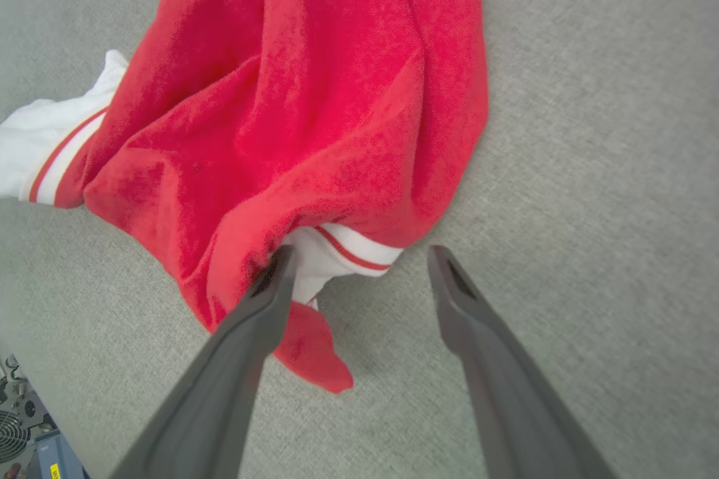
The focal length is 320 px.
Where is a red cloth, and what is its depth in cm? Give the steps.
Location: (297, 114)
Opposite edges: (71, 165), (465, 165)
Apparent size = 465 - 71 = 394 px
True size ~ 19.6 cm
Depth = focal length * true size / apparent size = 320 * 19.6 / 394 = 15.9 cm
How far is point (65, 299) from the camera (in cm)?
20.5
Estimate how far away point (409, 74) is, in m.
0.141
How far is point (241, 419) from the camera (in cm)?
6.7
